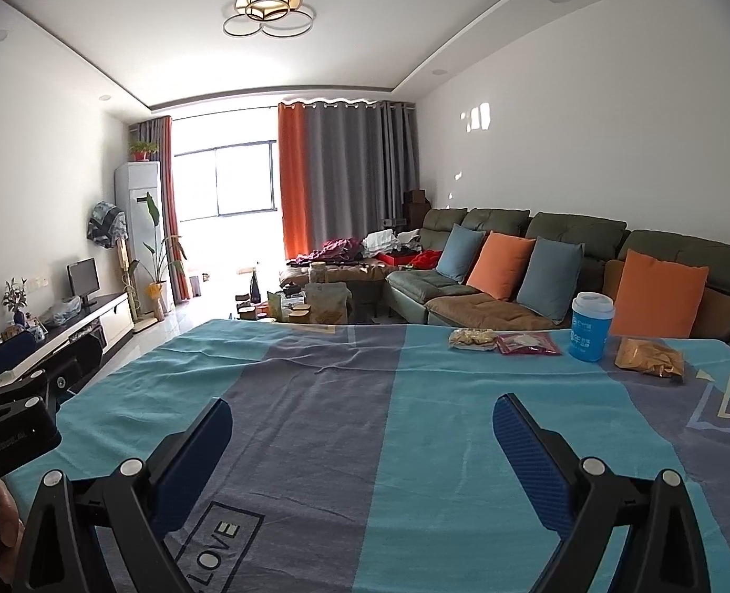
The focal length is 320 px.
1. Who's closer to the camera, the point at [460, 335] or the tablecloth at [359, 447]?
tablecloth at [359, 447]
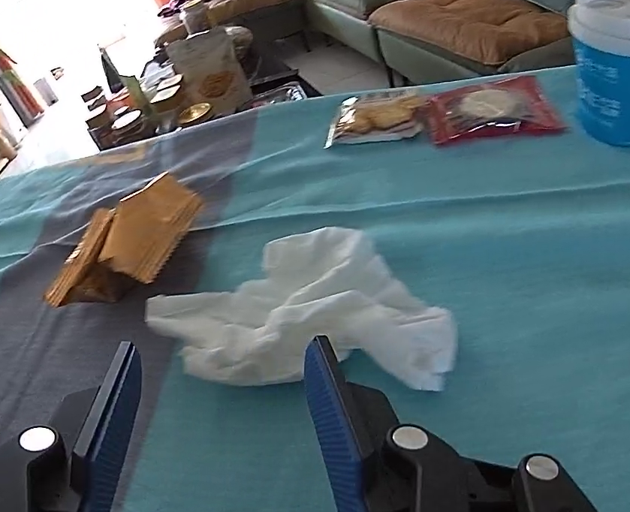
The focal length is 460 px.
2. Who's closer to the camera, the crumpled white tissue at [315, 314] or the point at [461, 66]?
crumpled white tissue at [315, 314]
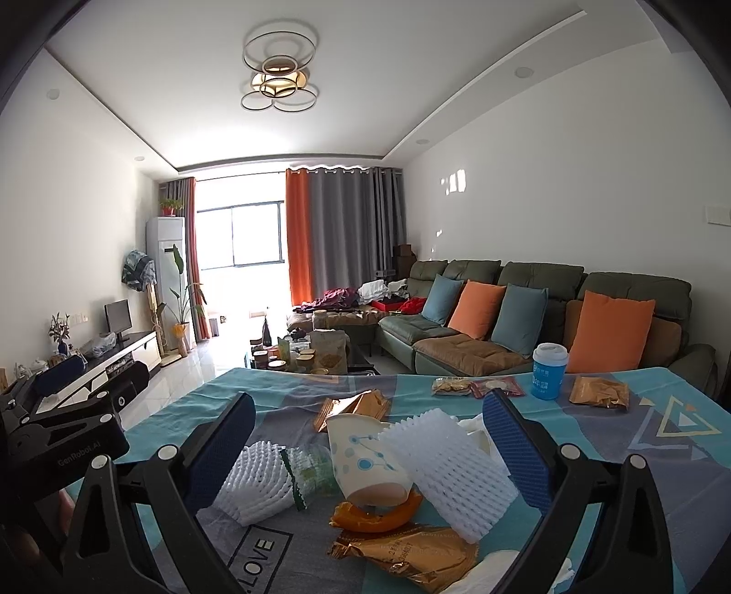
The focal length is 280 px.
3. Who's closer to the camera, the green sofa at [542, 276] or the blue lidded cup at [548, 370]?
blue lidded cup
